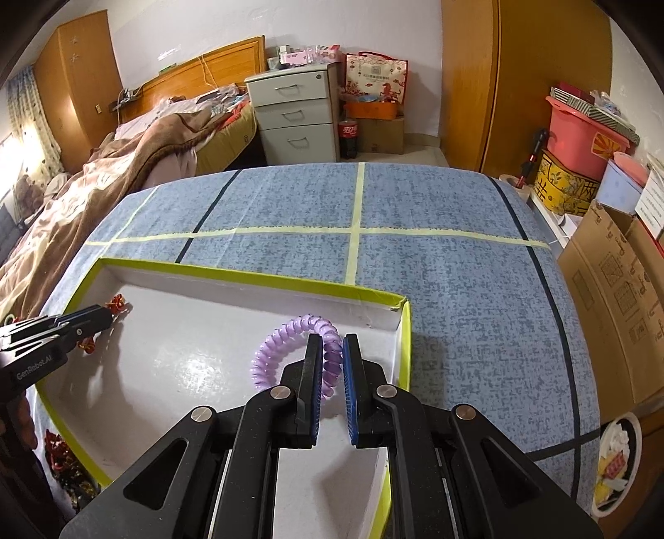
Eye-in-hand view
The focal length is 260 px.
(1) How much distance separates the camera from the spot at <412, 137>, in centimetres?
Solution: 141.0
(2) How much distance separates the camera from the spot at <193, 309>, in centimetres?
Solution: 16.3
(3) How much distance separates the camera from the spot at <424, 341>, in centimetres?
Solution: 13.7
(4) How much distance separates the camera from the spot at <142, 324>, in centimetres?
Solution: 15.8
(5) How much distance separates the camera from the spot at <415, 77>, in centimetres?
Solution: 110.7
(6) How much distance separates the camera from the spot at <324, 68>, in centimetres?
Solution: 83.3
